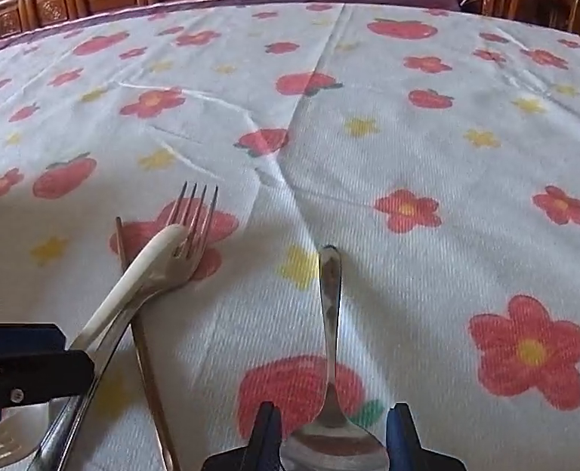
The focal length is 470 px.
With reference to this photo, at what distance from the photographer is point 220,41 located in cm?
47.2

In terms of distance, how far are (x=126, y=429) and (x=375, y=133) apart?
23.1 centimetres

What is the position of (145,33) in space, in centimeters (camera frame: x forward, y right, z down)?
(54.6, -18.9, -26.6)

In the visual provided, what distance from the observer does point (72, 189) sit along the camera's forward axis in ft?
0.937

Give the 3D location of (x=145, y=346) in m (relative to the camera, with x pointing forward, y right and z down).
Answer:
(0.187, -0.062, 0.045)

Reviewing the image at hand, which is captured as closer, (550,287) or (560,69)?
(550,287)

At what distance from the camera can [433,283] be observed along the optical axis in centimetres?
20.0

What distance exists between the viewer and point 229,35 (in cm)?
49.1

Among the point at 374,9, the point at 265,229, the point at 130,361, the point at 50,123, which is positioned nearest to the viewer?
the point at 130,361

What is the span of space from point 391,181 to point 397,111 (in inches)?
3.57

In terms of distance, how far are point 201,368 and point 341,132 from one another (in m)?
0.186

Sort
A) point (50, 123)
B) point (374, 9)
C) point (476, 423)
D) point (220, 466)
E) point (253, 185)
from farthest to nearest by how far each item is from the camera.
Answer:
1. point (374, 9)
2. point (50, 123)
3. point (253, 185)
4. point (476, 423)
5. point (220, 466)

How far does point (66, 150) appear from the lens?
32.8 cm

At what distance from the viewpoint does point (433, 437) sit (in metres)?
0.146

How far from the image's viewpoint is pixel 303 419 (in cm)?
15.7

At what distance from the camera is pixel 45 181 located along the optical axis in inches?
11.72

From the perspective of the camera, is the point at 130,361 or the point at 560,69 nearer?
the point at 130,361

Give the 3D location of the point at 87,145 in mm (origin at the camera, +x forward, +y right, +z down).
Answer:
(328, -154, -72)

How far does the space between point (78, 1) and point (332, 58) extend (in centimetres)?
125.6

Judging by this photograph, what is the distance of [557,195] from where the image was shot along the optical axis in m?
0.244

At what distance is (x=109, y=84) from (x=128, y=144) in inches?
5.75

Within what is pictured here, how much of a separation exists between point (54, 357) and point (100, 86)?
349 mm

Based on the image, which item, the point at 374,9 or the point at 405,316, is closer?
the point at 405,316
